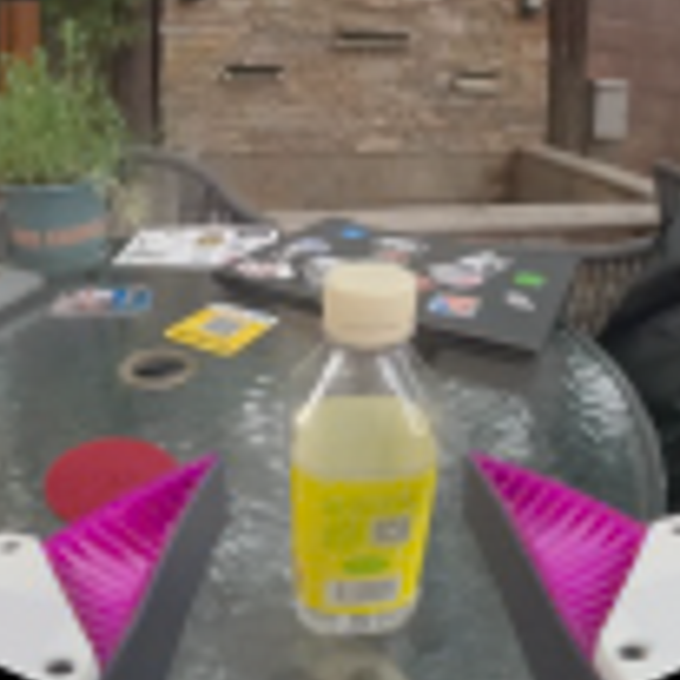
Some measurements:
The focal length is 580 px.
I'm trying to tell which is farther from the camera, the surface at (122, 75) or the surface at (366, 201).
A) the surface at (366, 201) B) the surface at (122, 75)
A)
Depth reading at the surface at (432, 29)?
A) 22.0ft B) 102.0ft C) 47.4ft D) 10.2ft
D)
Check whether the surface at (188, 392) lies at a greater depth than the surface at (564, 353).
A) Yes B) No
B)
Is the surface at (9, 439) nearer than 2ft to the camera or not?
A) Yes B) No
A)
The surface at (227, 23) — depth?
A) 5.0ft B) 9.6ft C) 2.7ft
B)
